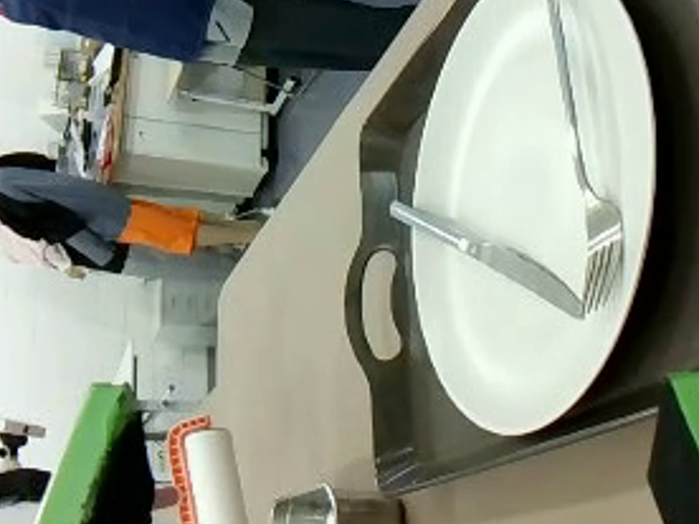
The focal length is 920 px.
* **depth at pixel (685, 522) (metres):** 0.12
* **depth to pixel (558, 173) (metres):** 0.46
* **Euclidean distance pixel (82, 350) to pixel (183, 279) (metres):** 0.66
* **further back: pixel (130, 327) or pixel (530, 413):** pixel (130, 327)
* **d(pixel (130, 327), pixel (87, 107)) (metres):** 1.17
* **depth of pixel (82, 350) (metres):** 4.53
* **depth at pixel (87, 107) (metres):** 4.68
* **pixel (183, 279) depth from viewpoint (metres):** 4.81
